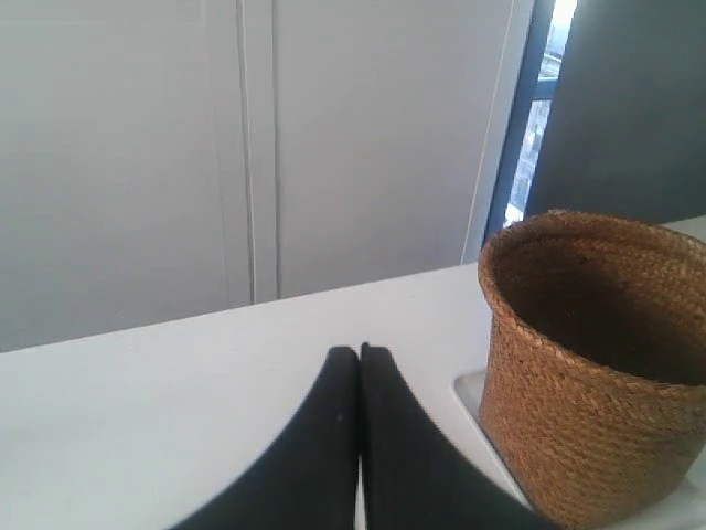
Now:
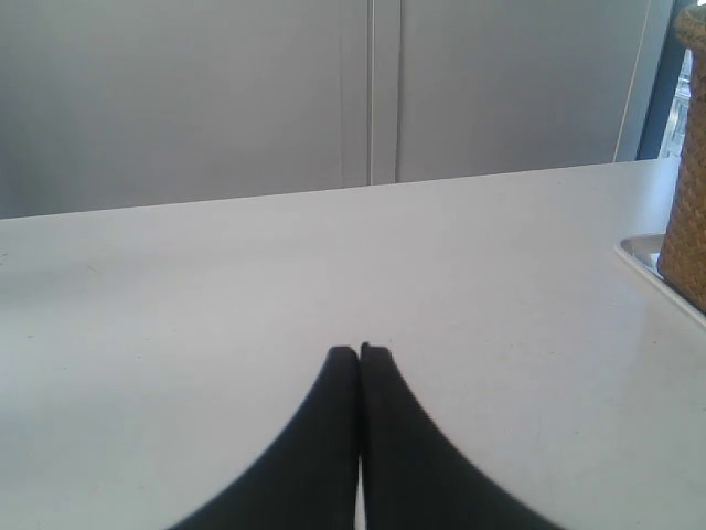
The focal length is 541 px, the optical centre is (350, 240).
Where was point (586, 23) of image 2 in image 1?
[444, 121]
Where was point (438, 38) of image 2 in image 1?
[314, 137]
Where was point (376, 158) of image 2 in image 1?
[259, 240]
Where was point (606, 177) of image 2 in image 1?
[453, 287]
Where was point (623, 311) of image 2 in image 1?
hidden
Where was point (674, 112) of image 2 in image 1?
[519, 188]
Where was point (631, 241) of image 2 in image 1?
[462, 377]
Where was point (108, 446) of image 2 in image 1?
out of view
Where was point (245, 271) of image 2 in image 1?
[129, 435]
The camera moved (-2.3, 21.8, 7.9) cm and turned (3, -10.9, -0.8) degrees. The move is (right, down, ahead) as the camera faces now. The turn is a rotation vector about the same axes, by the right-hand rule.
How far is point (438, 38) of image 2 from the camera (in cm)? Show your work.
Match in image 1: (314, 137)
Lens distortion: small
Without the rotation = (314, 137) rotated by (-3, 10.9, 0.8) degrees = (418, 166)
Shift in y = 166 − 38 = 128 px
Pixels from centre = 166 − 240 = -74 px
Depth = (focal length × move down − pixels from centre × move ahead) / shift = (541 × 21.8 − (-74) × 7.9) / 128 = (11793.8 − (-584.6)) / 128 = 12378.4 / 128 = 96.7 cm
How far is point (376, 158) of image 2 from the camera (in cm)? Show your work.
Match in image 1: (259, 240)
Lens distortion: small
Without the rotation = (259, 240) rotated by (-3, 10.9, 0.8) degrees = (363, 268)
Shift in y = 268 − 158 = 110 px
Pixels from centre = 268 − 240 = 28 px
Depth = (focal length × move down − pixels from centre × move ahead) / shift = (541 × 21.8 − 28 × 7.9) / 110 = (11793.8 − 221.2) / 110 = 11572.6 / 110 = 105.2 cm
